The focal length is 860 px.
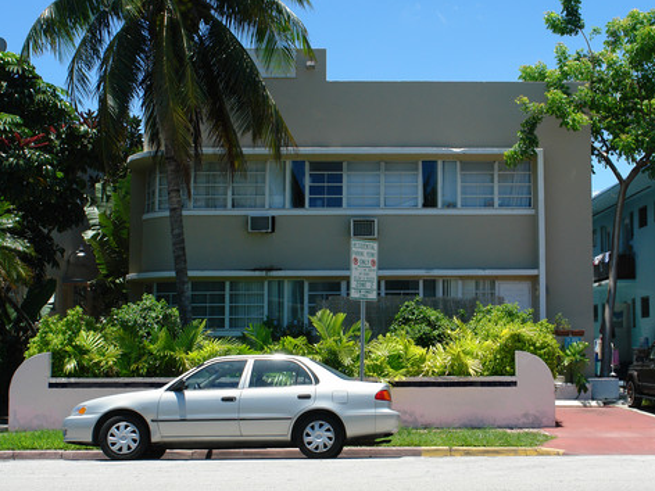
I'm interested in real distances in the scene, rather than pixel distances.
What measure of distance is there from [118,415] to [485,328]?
25.4 feet

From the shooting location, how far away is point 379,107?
21.0 m

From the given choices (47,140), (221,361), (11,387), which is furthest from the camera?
(47,140)

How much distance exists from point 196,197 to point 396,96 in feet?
18.1

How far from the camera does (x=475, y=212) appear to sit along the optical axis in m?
20.7

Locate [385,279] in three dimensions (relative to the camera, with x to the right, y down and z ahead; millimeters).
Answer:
(1401, 828, 20844)

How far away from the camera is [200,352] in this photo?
51.6ft

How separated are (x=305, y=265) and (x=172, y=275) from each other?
10.6 feet

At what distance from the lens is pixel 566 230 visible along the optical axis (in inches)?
815

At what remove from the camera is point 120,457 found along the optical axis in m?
12.0

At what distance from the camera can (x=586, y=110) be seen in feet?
71.5

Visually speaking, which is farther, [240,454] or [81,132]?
[81,132]

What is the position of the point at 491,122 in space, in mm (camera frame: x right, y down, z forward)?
(4015, -2996, 20993)

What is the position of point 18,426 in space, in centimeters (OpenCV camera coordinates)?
(-551, 323, 1531)

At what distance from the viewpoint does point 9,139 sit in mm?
19307

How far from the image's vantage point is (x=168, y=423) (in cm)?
1192

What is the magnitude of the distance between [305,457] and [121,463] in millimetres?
2559

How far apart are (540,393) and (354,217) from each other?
7.12 m

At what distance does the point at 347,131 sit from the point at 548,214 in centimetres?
527

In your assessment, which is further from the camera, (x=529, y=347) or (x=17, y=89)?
(x=17, y=89)

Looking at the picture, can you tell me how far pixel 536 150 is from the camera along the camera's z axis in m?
20.4

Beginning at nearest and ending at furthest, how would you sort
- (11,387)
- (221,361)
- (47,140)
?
(221,361) < (11,387) < (47,140)

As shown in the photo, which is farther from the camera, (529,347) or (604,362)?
(604,362)
